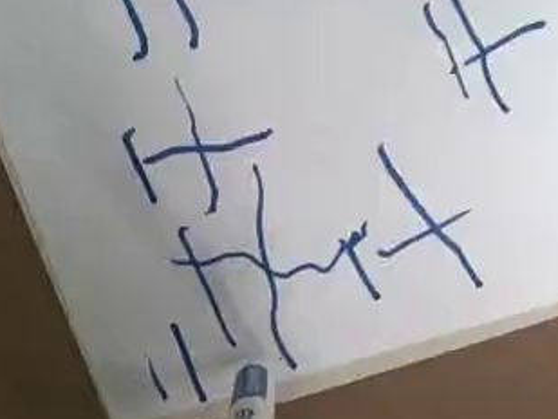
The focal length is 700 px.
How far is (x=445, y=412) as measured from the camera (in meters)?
0.287

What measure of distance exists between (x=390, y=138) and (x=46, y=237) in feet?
0.450

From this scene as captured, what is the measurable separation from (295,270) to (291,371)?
0.043 metres

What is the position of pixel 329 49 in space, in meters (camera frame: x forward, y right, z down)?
(0.262, 0.019, -0.058)

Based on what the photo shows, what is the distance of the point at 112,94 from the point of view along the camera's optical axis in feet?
0.860

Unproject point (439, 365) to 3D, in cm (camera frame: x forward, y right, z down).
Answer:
(28.4, 6.7, 6.5)

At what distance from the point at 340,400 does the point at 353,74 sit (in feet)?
0.427

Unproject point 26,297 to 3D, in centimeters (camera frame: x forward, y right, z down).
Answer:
(27.3, -9.9, 3.5)

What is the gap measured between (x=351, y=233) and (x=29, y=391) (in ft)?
0.475

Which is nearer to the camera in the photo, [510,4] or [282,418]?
[510,4]

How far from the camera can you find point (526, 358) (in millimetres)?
285

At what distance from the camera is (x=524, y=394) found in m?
0.287

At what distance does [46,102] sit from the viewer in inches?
10.30

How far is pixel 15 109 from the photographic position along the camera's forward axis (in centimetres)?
26.2

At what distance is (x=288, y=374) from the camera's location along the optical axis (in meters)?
0.282

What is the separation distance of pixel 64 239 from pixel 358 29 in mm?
136

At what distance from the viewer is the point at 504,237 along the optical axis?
10.85 inches

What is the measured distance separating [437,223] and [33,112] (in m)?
0.158

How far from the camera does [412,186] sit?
271mm
